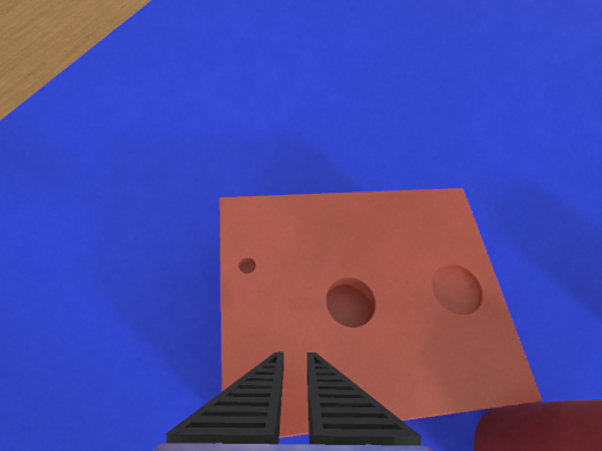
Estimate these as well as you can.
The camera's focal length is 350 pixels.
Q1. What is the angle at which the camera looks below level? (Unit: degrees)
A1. 62 deg

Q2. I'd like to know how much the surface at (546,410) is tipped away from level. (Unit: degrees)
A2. 88 deg

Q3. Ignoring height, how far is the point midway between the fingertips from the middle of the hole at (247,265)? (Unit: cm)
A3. 5.6 centimetres

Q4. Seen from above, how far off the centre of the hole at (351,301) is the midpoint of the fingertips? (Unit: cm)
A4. 4.6 centimetres

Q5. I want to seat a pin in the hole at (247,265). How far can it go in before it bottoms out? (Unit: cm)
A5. 0.6 centimetres

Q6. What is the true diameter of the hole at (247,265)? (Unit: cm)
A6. 0.9 centimetres

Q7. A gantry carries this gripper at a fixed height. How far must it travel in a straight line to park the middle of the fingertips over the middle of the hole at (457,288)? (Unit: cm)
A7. 10.2 centimetres

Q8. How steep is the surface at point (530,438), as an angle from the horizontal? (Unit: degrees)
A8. 89 deg

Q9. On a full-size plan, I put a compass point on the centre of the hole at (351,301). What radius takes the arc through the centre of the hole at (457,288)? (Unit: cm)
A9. 6.2 centimetres

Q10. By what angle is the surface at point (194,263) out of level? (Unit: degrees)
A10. 0 deg

